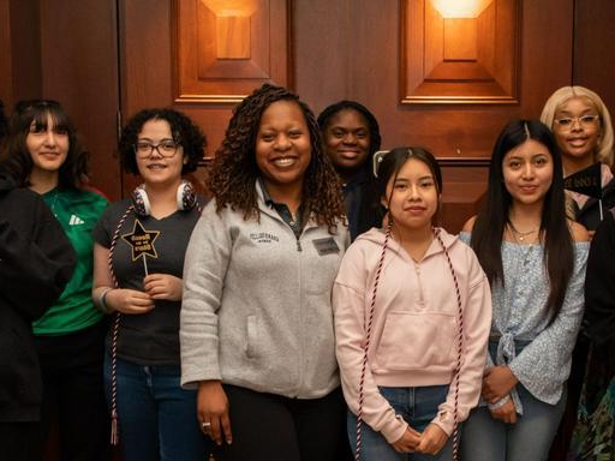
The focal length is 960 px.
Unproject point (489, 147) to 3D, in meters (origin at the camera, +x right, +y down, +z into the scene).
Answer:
(0.74, -0.34, 3.84)

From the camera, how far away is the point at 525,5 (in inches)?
148

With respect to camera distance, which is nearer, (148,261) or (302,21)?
(148,261)

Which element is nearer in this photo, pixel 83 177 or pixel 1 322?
pixel 1 322

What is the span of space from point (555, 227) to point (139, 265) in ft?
3.74

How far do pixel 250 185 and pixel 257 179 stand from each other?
0.03 metres

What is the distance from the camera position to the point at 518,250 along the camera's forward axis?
2494 millimetres

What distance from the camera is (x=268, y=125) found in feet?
8.02

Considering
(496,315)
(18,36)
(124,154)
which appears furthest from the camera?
(18,36)

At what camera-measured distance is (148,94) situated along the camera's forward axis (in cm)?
392

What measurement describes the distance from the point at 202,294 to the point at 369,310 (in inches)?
16.3

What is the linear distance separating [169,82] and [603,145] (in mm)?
1747

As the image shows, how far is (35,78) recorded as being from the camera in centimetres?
385

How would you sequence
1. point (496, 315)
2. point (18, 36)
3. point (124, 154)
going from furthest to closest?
1. point (18, 36)
2. point (124, 154)
3. point (496, 315)

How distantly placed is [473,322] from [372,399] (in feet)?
1.06

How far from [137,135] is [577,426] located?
1550 millimetres

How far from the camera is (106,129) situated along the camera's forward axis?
3.91m

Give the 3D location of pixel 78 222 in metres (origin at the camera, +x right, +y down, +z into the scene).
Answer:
(-0.68, -0.02, 2.95)

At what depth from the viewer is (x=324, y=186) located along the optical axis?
2.53 meters

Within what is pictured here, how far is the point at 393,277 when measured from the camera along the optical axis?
2367 mm

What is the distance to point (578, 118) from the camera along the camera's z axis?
305cm

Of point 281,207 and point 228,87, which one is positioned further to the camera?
point 228,87

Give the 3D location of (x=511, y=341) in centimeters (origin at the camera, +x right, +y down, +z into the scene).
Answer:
(53, 29, 245)
